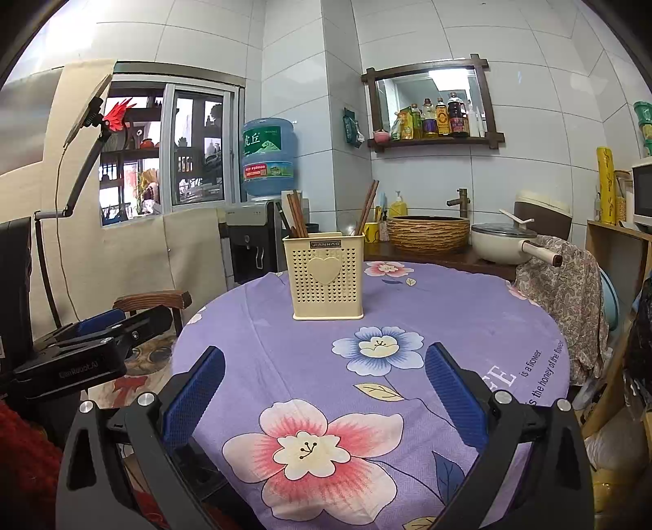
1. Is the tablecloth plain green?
No, it isn't.
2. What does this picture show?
It shows a tiled kitchen seen from behind a pair of gripper jaws, with a flower-patterned purple tablecloth on a round table and kitchen items along the wall.
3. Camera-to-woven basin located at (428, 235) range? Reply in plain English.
That's 89.8 cm.
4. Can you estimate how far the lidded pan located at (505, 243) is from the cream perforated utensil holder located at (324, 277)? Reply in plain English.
The distance is about 67.0 cm.
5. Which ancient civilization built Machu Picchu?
The Inca.
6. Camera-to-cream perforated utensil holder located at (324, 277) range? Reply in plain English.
It's 44.0 cm away.
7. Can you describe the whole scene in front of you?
I'm looking at a kitchen with white tiled walls and a round table covered by a purple floral tablecloth. A cream perforated holder with sticks in it stands on the table, and behind it are a wooden counter with a woven basket and a white pan, a mirror and a large water bottle. Black gripper jaws with blue pads reach in from the bottom of the view.
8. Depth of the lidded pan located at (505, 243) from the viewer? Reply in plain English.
Close to 68.5 cm.
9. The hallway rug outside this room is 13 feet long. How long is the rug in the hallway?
The hallway rug is 13 feet long.
